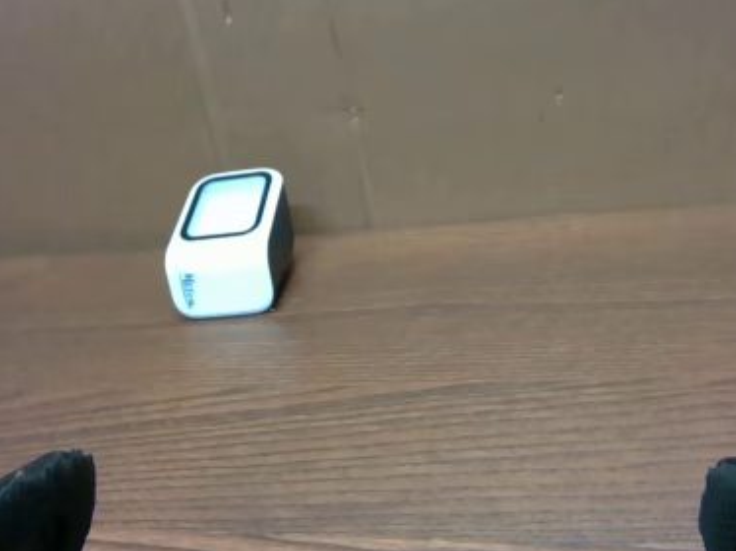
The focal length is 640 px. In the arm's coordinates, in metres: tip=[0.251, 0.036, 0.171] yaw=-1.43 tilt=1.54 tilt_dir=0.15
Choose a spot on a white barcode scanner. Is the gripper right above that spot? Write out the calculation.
White barcode scanner: at (229, 254)
Where the gripper would land: below the picture
Error right in the picture ≈ -0.162 m
Error up in the picture ≈ 0.383 m
Picture right, in the arm's axes = (cos(yaw), sin(yaw)) = (cos(-1.43), sin(-1.43)) = (0.140, -0.990)
Picture up, in the arm's axes = (-sin(yaw), cos(yaw)) = (0.990, 0.140)
Move = error right × picture right + error up × picture up = -0.162 × (0.140, -0.990) + 0.383 × (0.990, 0.140) = (0.356, 0.214) m
New position = tip + move = (0.251, 0.036) + (0.356, 0.214) = (0.607, 0.250) m
Length of the move = √(0.356² + 0.214²) = 0.415 m
Lined up (within 0.02 m)? 0.415 ≥ 0.02, so no
